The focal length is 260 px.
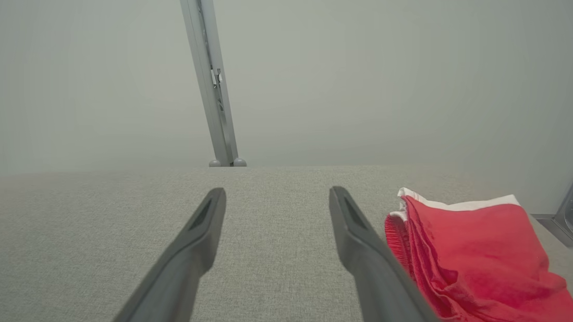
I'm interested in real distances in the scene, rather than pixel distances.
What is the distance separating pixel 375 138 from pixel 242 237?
538 millimetres

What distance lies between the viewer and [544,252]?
0.23m

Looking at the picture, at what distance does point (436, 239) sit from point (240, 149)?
622 millimetres

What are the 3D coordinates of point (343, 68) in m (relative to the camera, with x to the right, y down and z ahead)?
(0.138, -0.227, 0.648)

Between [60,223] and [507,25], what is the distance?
913mm

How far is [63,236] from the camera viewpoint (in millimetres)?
312

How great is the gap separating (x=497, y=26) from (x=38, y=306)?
0.90 meters

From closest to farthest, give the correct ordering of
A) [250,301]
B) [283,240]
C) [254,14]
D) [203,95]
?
[250,301]
[283,240]
[254,14]
[203,95]

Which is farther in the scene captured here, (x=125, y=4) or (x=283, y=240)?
(x=125, y=4)

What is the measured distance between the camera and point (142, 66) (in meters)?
0.68

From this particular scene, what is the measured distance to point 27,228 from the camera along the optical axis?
32.9 centimetres

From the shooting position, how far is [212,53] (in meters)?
0.66

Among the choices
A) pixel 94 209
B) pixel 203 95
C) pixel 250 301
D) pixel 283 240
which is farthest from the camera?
pixel 203 95

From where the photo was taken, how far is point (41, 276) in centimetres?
25.5

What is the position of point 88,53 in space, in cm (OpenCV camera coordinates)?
(-54.0, -29.3, 67.3)

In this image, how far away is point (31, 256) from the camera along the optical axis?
0.924ft

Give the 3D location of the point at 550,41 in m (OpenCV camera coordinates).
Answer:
(0.582, -0.263, 0.572)

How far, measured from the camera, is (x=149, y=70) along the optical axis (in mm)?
683

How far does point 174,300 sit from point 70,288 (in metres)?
0.29

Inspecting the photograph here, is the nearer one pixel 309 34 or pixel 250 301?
pixel 250 301

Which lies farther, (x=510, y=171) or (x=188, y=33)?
(x=510, y=171)

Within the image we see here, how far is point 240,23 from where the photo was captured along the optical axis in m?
0.62

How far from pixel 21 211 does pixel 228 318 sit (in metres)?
0.41
